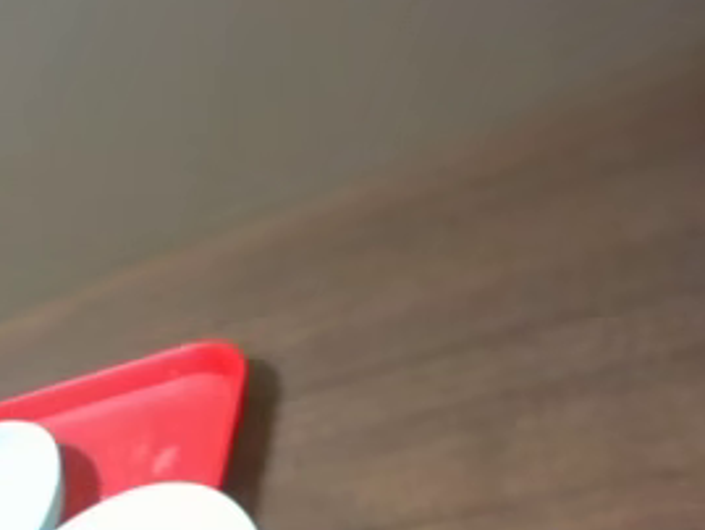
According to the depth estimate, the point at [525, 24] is 0.573 m from the camera.
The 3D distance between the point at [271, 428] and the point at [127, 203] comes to 0.288 m.
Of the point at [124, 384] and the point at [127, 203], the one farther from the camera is the point at [127, 203].
